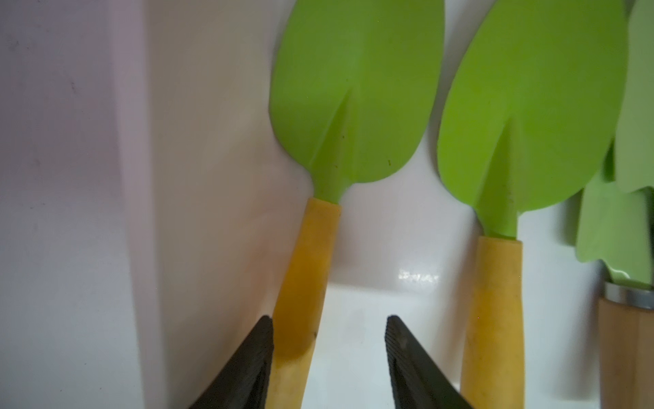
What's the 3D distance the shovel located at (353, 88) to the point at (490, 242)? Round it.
That's roughly 4 inches.
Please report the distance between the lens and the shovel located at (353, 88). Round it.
Roughly 4 inches from the viewpoint.
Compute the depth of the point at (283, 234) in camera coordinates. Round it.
Approximately 5 inches.
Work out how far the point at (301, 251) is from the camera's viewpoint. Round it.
4 inches.
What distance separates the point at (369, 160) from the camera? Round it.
The depth is 4 inches.
